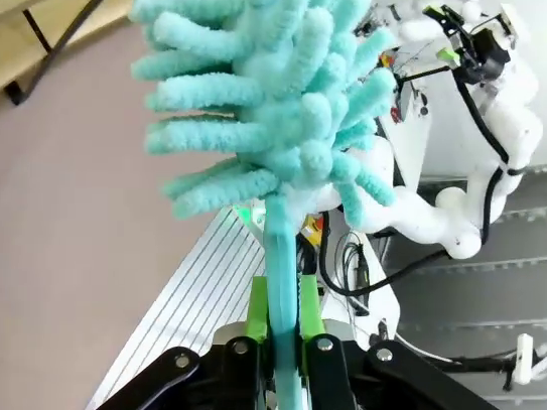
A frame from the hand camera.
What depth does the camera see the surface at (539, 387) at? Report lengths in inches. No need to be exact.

approx. 73 inches

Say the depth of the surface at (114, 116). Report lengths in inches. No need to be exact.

approx. 23 inches

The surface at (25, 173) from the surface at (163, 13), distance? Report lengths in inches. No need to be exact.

approx. 19 inches

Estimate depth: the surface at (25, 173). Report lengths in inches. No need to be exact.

approx. 18 inches

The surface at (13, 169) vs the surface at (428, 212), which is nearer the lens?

the surface at (13, 169)

